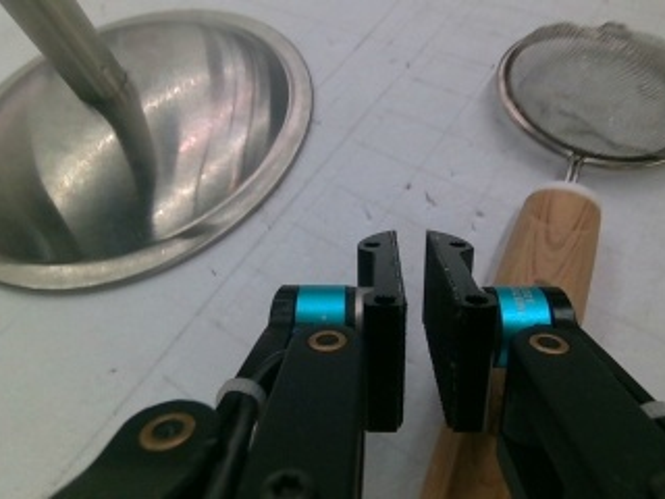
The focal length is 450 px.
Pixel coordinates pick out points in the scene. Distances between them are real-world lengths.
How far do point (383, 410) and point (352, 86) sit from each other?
0.138 meters

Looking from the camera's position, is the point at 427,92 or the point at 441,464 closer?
the point at 441,464

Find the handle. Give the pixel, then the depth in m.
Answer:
(555, 233), 0.115 m

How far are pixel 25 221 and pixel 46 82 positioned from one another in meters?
0.071

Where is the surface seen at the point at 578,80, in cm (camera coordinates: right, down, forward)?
(9.3, -6.4, 16.3)

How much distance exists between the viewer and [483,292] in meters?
0.076

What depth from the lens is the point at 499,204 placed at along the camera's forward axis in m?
0.141

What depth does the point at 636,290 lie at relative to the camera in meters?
0.120

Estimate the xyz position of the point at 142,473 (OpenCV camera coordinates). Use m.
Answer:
(-0.020, 0.024, 0.049)

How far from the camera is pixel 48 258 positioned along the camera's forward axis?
0.154 metres

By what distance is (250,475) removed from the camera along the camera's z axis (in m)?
0.046

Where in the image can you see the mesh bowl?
(605, 94)

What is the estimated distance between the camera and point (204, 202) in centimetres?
15.7

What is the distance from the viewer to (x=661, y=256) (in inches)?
4.85

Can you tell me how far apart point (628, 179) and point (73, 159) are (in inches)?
7.59

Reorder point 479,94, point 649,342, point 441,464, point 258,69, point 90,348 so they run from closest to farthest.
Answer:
point 441,464 → point 649,342 → point 90,348 → point 479,94 → point 258,69

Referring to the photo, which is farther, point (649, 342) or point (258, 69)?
point (258, 69)

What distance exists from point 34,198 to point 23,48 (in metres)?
0.113

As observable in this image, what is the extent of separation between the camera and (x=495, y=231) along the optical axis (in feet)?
0.448
